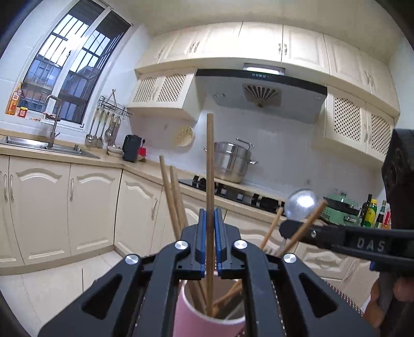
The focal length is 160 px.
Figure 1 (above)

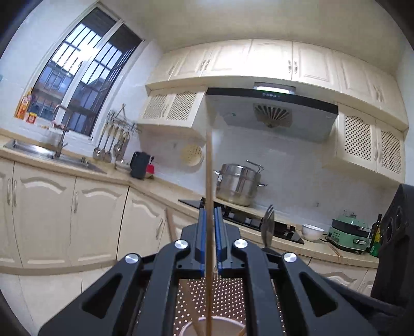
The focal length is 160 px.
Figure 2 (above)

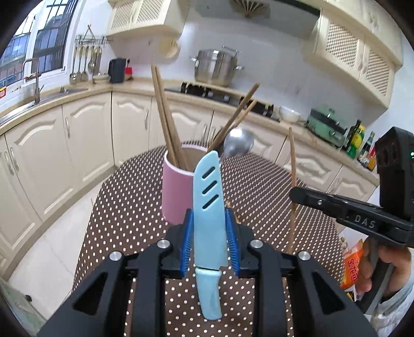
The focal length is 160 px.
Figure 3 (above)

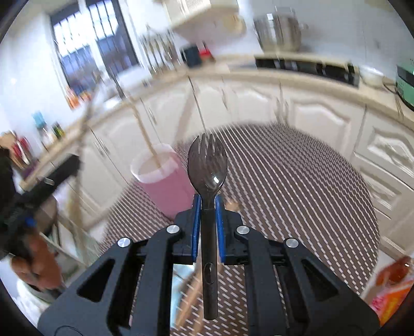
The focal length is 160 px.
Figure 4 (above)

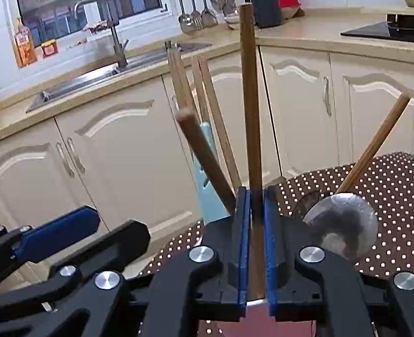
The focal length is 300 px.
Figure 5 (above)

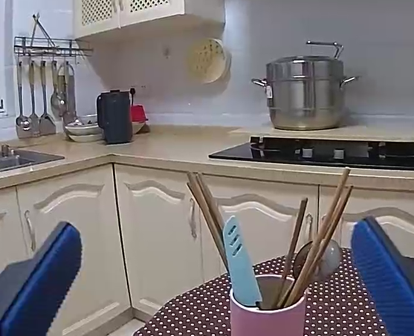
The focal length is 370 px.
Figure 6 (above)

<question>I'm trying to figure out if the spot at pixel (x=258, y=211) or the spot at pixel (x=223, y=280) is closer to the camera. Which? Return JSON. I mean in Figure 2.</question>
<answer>{"value": "spot at pixel (x=223, y=280)"}</answer>
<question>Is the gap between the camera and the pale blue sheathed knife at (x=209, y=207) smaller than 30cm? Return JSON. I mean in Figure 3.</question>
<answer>{"value": true}</answer>
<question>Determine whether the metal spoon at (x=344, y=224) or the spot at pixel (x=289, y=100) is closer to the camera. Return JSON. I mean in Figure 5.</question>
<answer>{"value": "metal spoon at (x=344, y=224)"}</answer>
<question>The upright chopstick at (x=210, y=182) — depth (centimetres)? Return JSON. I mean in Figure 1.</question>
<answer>{"value_cm": 13.6}</answer>
